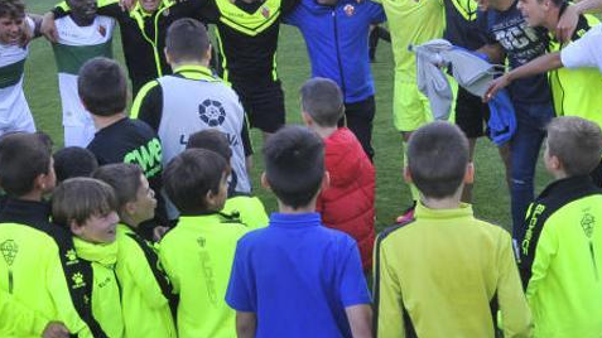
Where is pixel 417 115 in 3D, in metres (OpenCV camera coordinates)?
(1.02, -0.47, 7.55)

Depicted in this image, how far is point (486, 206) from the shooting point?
25.2 feet

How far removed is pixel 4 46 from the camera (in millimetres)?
6901

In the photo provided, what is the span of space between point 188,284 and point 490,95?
106 inches

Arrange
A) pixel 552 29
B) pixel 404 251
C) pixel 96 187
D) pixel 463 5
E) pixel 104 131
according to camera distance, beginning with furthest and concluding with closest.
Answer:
pixel 463 5 > pixel 552 29 > pixel 104 131 > pixel 96 187 > pixel 404 251

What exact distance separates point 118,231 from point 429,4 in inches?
167

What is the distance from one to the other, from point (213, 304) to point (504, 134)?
9.93 ft

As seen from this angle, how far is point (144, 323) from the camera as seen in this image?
376 centimetres

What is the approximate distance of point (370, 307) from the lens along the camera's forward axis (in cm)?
305

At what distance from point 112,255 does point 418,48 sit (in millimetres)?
3581

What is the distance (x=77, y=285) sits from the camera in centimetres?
358

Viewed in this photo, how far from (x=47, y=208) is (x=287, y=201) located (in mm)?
1170

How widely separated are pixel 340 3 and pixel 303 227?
4586mm

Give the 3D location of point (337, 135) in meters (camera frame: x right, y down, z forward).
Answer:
(0.21, -0.19, 4.92)

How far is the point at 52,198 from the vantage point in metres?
3.64

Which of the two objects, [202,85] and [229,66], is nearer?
[202,85]

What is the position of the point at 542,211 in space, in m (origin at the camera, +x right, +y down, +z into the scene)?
(1.02, 0.18, 3.61)

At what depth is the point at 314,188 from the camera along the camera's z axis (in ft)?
10.3

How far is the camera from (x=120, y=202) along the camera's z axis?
3.87 metres

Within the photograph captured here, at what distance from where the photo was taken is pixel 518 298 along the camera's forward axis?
3027 millimetres

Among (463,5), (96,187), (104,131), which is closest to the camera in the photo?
(96,187)

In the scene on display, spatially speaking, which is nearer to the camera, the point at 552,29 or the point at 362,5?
the point at 552,29

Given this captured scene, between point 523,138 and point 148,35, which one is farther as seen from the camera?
point 148,35
